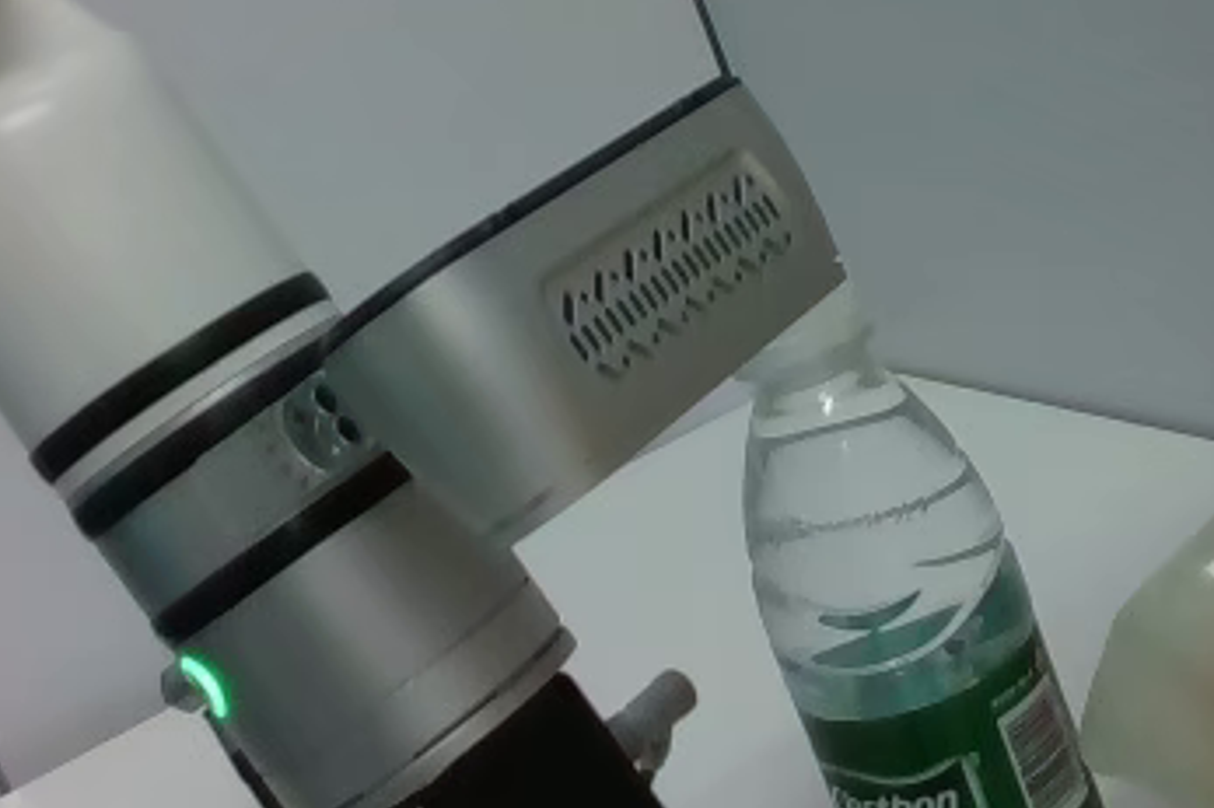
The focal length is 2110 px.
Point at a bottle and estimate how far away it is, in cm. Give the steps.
Pixel: (893, 592)
Endpoints: (796, 700), (1029, 614)
Size in the image = √((1029 − 796)² + (700 − 614)²) = 248 px
Actual size ≈ 5.6 cm
Distance = focal length × actual size / size in the image = 2110 × 5.6 / 248 = 47.6 cm
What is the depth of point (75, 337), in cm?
35.7
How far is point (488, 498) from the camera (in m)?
0.331
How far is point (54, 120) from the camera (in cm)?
36.4
